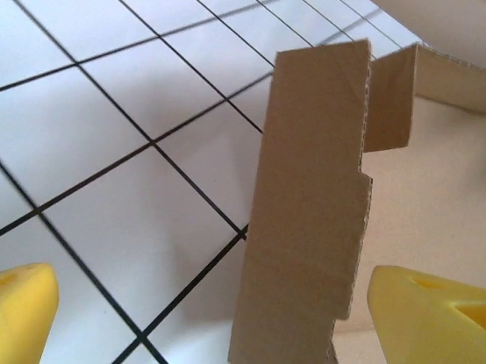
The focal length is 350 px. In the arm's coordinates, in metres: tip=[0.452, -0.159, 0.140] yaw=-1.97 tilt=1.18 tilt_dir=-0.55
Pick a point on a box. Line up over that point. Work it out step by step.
Box: at (341, 105)
Where the gripper would land: (130, 360)
Error right in the image: about 0.051 m
Error up in the image: about 0.074 m
Image right, in the arm's axes = (cos(yaw), sin(yaw)) = (cos(-1.97), sin(-1.97)) = (-0.389, -0.921)
Image up, in the arm's axes = (-sin(yaw), cos(yaw)) = (0.921, -0.389)
Move = error right * image right + error up * image up = 0.051 * (-0.389, -0.921) + 0.074 * (0.921, -0.389) = (0.048, -0.076) m
Target = tip + move = (0.452, -0.159) + (0.048, -0.076) = (0.500, -0.235) m
Distance to move = sqrt(0.048^2 + (-0.076)^2) = 0.090 m
Lined up before moving (within 0.02 m)? 0.090 >= 0.02, so no
